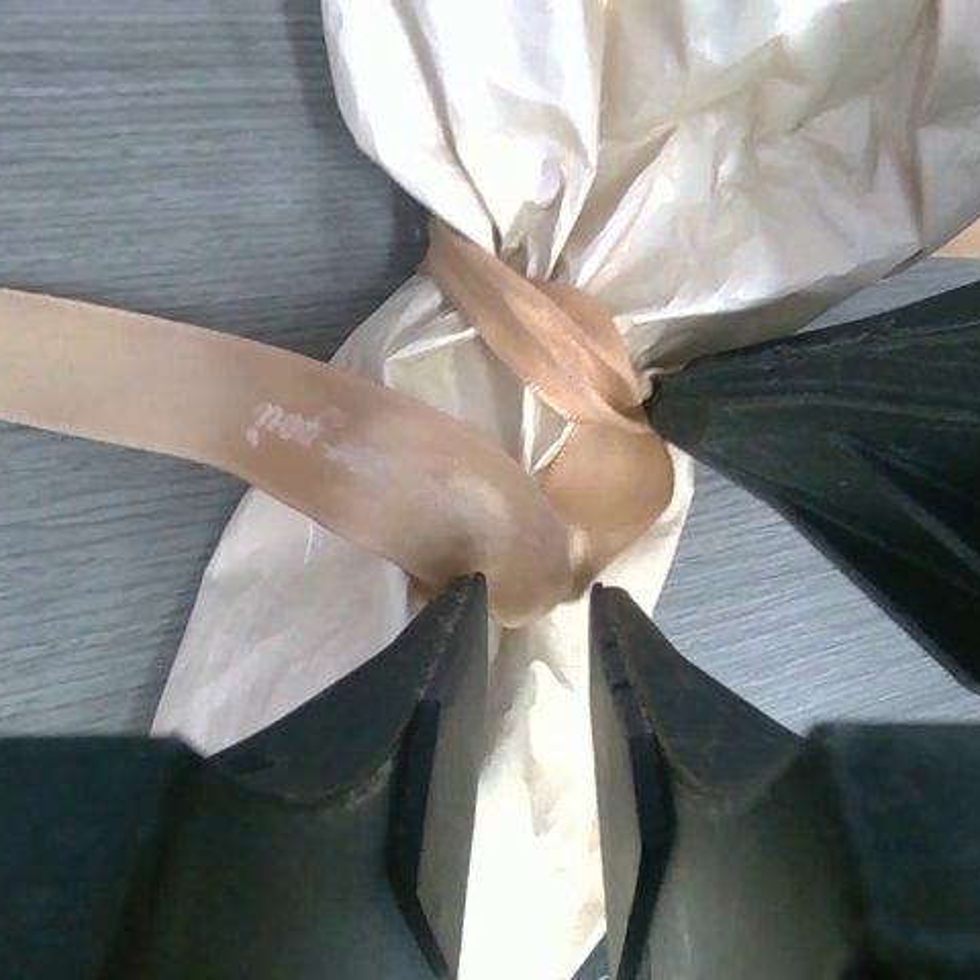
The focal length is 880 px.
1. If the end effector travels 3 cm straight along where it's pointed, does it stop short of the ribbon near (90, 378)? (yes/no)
Yes.
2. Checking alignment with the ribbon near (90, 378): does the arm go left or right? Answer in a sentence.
For alignment with the ribbon near (90, 378), the direction of travel is left.
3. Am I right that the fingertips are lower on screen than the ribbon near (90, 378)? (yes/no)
Yes.
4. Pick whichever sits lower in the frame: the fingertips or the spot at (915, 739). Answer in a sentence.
The spot at (915, 739) is lower in the frame.
